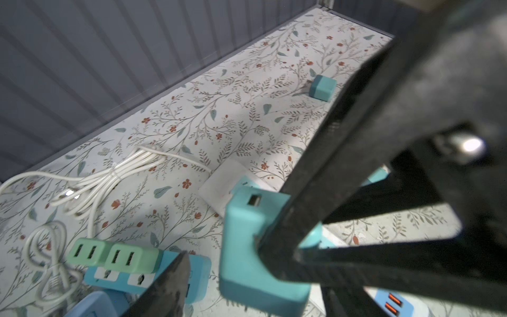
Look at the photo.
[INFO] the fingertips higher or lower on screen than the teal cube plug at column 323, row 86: Lower.
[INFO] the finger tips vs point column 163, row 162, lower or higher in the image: Lower.
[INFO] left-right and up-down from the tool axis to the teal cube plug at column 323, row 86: 15 cm right, 5 cm up.
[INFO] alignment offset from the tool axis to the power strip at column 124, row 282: 16 cm left, 15 cm down.
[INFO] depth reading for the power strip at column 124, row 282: 23 cm.
